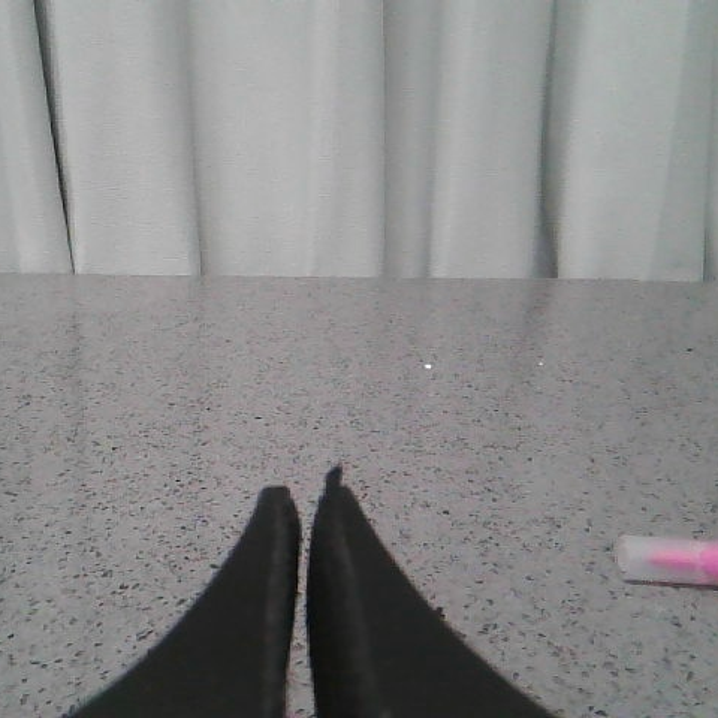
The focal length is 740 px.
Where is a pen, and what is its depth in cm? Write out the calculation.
Pixel: (703, 563)
Edges: (700, 585), (702, 540)
Span in the image = sqrt((702 - 700)^2 + (585 - 540)^2) = 45 px
Actual span: about 1.6 cm
Distance = focal length * actual span / span in the image = 740 * 1.6 / 45 = 26.3 cm
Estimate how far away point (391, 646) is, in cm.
7.2
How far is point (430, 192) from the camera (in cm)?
63.2
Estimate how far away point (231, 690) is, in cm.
6.4
